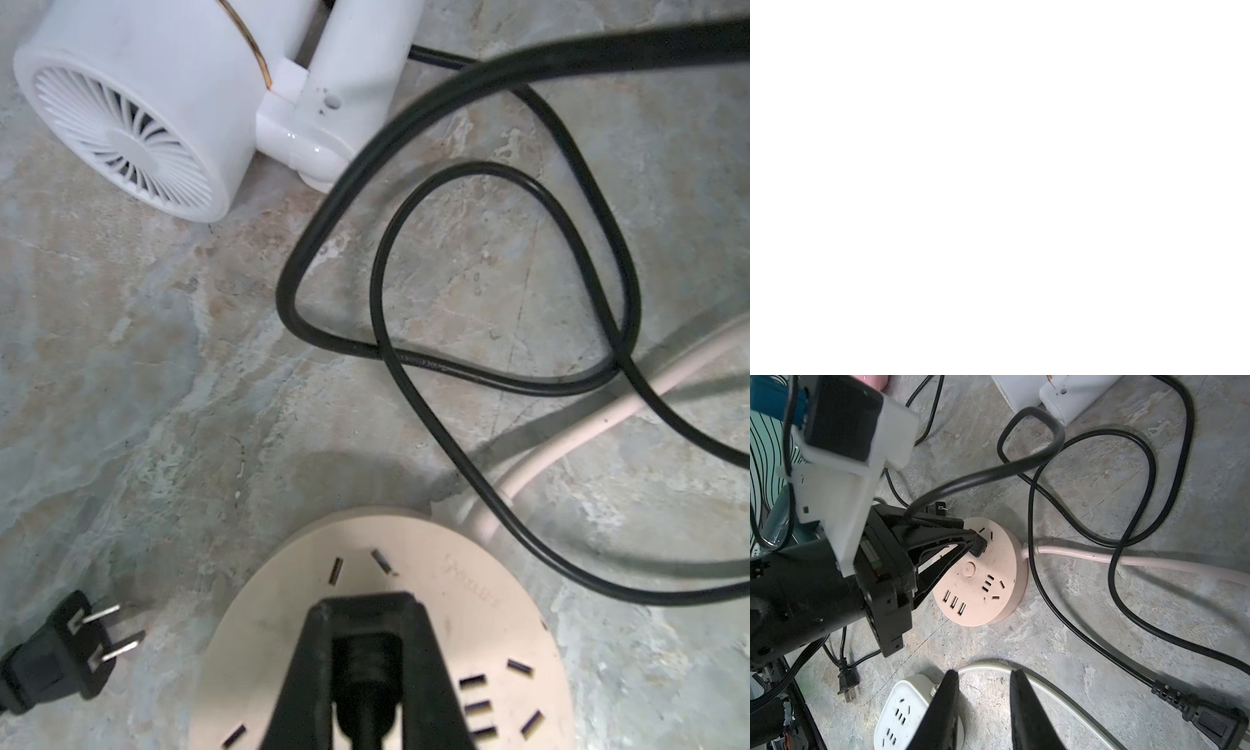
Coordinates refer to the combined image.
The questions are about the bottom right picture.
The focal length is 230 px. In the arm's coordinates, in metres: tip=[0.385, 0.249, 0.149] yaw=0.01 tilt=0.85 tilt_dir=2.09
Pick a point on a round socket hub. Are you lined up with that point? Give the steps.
Round socket hub: at (983, 576)
Going straight down, the gripper lands at: (1055, 646)
Error right in the picture ≈ -0.060 m
Error up in the picture ≈ 0.062 m
Picture right, in the arm's axes = (cos(yaw), sin(yaw)) = (cos(0.01), sin(0.01)) = (1.000, 0.010)
Picture up, in the arm's axes = (-sin(yaw), cos(yaw)) = (-0.010, 1.000)
Move = error right * picture right + error up * picture up = -0.060 * (1.000, 0.010) + 0.062 * (-0.010, 1.000) = (-0.061, 0.061) m
New position = tip + move = (0.385, 0.249) + (-0.061, 0.061) = (0.324, 0.310) m
Length of the move = sqrt((-0.061)^2 + 0.061^2) = 0.086 m
Lined up (within 0.02 m)? 0.086 >= 0.02, so no
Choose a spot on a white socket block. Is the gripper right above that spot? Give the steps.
White socket block: at (904, 712)
Going straight down, the gripper lands at: (1055, 646)
Error right in the picture ≈ -0.164 m
Error up in the picture ≈ -0.072 m
Picture right, in the arm's axes = (cos(yaw), sin(yaw)) = (cos(0.01), sin(0.01)) = (1.000, 0.010)
Picture up, in the arm's axes = (-sin(yaw), cos(yaw)) = (-0.010, 1.000)
Move = error right * picture right + error up * picture up = -0.164 * (1.000, 0.010) + (-0.072) * (-0.010, 1.000) = (-0.163, -0.074) m
New position = tip + move = (0.385, 0.249) + (-0.163, -0.074) = (0.222, 0.175) m
Length of the move = sqrt((-0.163)^2 + (-0.074)^2) = 0.179 m
Lined up (within 0.02 m)? 0.179 >= 0.02, so no
